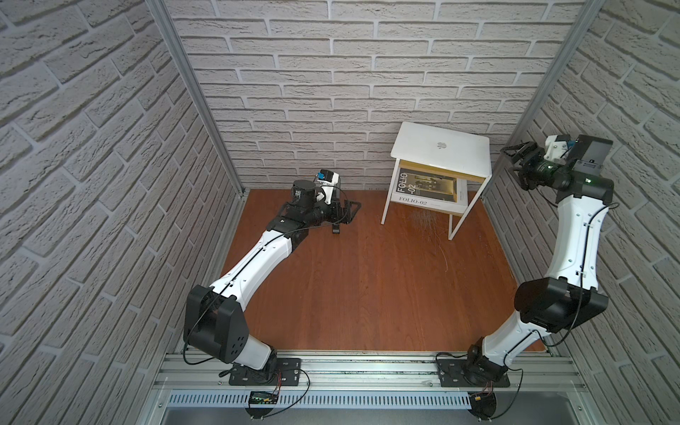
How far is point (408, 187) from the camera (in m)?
0.966
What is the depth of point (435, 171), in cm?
80.2
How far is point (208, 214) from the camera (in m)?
0.997
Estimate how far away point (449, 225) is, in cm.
110.4
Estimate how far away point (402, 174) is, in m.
1.012
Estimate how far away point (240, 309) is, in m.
0.430
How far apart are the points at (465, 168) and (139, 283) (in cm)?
96.5
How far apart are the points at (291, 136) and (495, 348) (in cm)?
96.9
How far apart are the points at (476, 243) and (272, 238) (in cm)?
85.9
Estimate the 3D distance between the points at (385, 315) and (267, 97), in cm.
87.0
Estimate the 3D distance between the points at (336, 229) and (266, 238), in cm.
54.9
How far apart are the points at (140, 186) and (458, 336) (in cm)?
102.3
